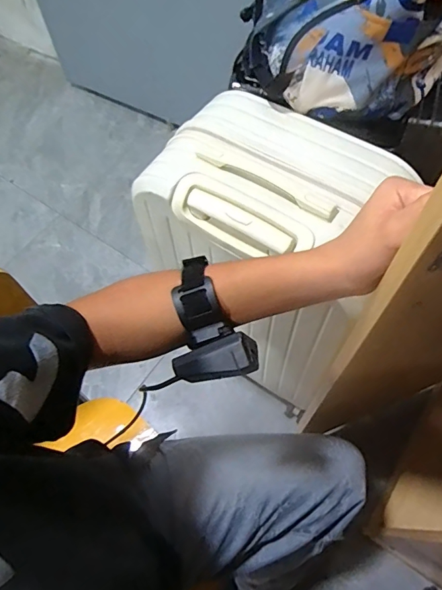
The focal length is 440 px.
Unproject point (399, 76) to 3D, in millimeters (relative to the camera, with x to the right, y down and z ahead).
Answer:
(250, -307, 614)

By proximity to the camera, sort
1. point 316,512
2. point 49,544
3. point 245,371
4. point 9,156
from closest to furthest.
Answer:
point 49,544 < point 245,371 < point 316,512 < point 9,156

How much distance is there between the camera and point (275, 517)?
599mm

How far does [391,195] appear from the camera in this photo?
0.315 meters

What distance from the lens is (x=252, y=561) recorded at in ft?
2.026

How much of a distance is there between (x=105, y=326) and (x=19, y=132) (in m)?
1.464

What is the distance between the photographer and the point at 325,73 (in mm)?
602

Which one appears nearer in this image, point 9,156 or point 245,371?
point 245,371

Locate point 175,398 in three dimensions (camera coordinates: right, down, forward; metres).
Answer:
(-0.118, 0.269, 1.139)

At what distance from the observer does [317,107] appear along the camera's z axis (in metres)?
0.654

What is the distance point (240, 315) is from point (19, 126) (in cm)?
151.2

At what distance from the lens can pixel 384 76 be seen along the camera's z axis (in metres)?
0.589

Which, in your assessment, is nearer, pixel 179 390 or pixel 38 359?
pixel 38 359

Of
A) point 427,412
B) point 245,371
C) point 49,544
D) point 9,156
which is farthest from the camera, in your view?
point 9,156

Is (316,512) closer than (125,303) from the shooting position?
No

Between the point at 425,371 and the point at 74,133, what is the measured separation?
4.626 feet

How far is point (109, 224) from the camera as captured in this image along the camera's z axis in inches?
54.06

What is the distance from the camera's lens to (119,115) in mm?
1606

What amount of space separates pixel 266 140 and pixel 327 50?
13.7 centimetres

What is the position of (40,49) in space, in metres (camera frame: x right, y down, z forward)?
(-0.750, -1.020, 1.816)

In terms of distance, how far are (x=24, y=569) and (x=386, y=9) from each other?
64.4 centimetres

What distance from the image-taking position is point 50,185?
4.830 ft

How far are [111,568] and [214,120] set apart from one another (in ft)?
1.924
